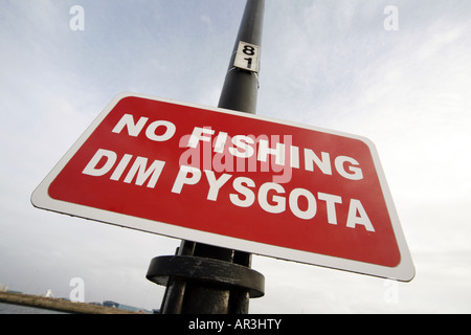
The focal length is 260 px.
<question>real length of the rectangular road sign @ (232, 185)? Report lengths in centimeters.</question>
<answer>60.4 cm</answer>
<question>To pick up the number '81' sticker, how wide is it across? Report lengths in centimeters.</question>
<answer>6.7 cm</answer>
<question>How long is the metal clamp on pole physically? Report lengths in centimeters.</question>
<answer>17.5 cm</answer>
